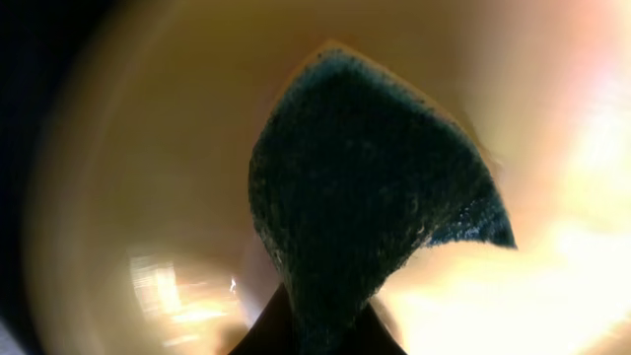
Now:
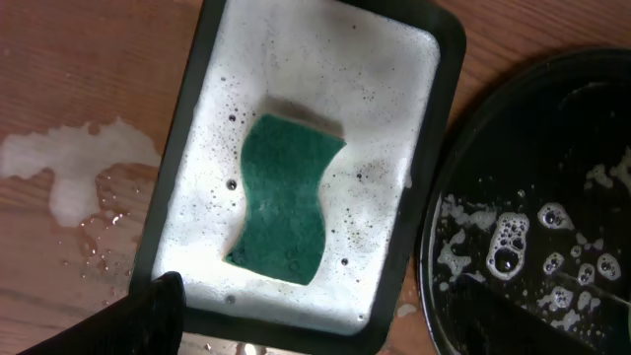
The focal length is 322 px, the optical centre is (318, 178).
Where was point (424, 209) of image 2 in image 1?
out of view
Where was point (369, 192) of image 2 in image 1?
out of view
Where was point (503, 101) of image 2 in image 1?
out of view
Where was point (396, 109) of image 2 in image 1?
out of view
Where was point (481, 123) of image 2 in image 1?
out of view
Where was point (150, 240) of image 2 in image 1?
out of view
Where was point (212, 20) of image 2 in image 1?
out of view
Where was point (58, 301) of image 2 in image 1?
out of view
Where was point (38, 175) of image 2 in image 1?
out of view
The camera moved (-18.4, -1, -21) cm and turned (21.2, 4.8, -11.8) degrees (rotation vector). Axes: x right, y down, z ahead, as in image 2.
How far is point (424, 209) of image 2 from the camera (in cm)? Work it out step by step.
Match in image 1: out of view, so can't triangulate
Estimated depth ≈ 27.0 cm
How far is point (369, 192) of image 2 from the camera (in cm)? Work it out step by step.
Match in image 1: out of view, so can't triangulate
Estimated depth ≈ 26.0 cm
